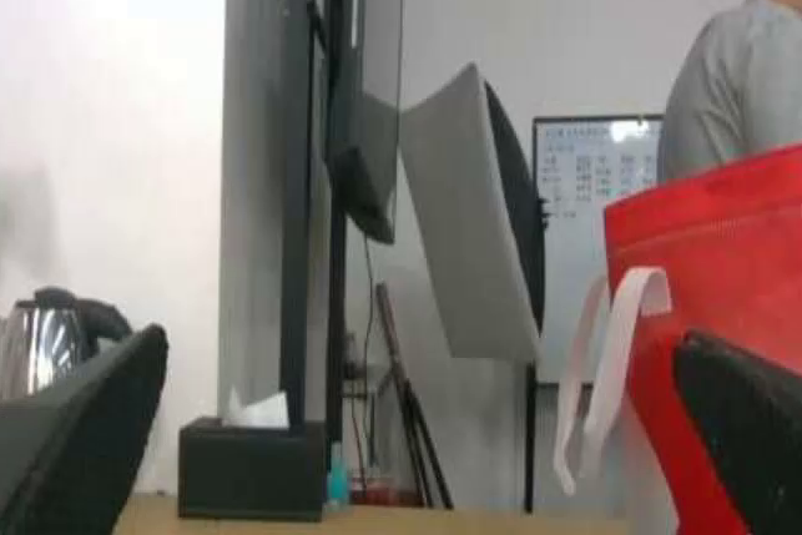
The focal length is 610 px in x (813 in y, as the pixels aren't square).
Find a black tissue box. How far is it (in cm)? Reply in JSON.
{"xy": [240, 474], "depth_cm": 84.8}
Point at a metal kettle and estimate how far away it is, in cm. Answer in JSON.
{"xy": [53, 331], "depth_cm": 85.6}
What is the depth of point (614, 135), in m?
2.751
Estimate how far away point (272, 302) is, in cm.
121.4
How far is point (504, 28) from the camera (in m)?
3.188
